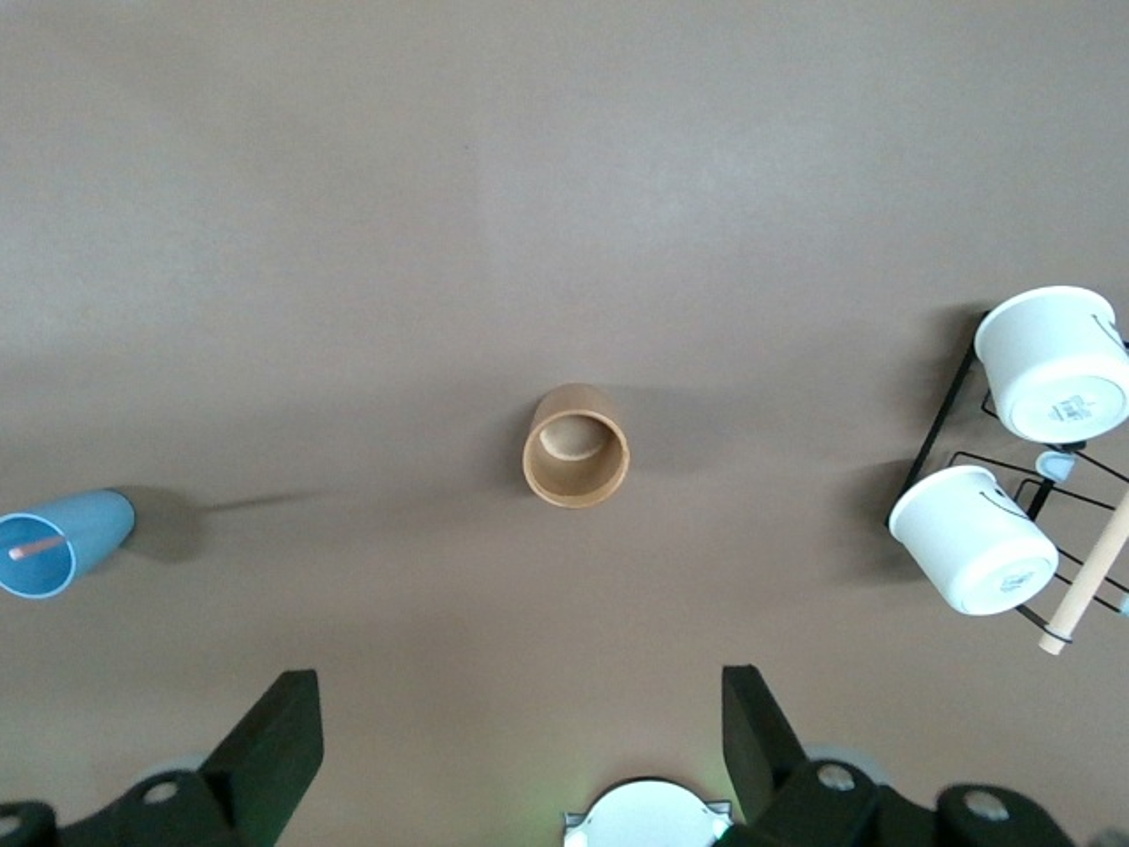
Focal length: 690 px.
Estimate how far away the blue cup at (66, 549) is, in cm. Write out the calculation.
Actual size ≈ 7.0 cm
Edges: (52, 502), (76, 578)
Size in the image = √((76 - 52)² + (578 - 502)²) = 80 px
Distance = focal length × actual size / size in the image = 690 × 7.0 / 80 = 60.4 cm
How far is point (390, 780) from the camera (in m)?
0.747
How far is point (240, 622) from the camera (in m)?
0.704
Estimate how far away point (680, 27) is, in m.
0.571
